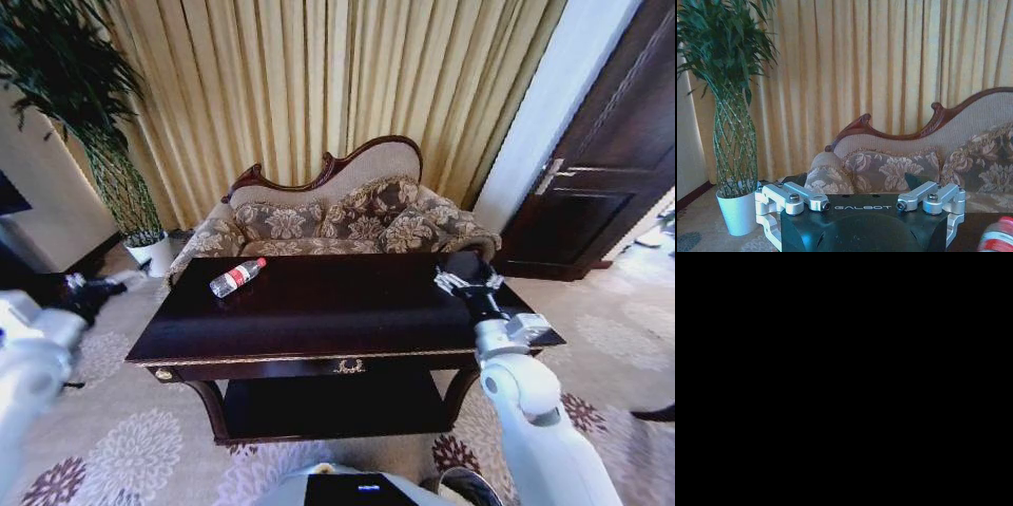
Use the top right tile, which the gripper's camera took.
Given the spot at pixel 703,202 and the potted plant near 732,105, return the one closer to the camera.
potted plant near 732,105
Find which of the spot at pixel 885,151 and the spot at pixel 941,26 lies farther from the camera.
spot at pixel 941,26
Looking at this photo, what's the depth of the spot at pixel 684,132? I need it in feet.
6.7
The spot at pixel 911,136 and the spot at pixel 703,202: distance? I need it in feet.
7.1
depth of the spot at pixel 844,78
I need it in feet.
6.9
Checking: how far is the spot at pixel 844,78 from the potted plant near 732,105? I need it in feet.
3.5
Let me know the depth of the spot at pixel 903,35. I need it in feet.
6.6
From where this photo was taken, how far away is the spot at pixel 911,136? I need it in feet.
5.5
